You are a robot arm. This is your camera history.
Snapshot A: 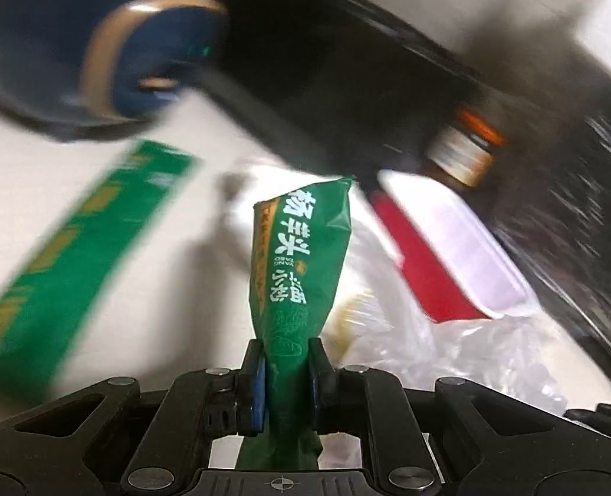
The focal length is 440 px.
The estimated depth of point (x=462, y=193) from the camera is 23.7 inches.
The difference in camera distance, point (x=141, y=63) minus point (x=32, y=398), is 3.8 inches.
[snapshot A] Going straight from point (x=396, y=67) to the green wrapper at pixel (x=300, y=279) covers 11.6 inches.
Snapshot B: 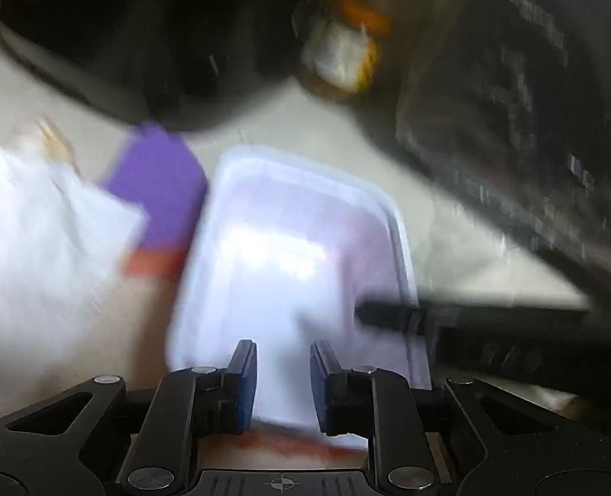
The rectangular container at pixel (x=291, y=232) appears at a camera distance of 11.5 inches.
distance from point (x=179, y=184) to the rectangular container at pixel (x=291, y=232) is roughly 3.1 inches
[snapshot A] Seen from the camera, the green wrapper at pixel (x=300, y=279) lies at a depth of 5.3 inches.
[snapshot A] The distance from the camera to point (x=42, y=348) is 7.8 inches.
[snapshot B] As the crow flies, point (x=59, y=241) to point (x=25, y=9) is 9.6 inches.
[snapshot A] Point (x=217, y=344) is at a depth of 10.2 inches.
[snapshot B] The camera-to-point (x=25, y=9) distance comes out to 11.0 inches.
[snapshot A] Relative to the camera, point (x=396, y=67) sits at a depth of 14.2 inches.
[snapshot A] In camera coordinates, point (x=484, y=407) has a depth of 3.3 inches.
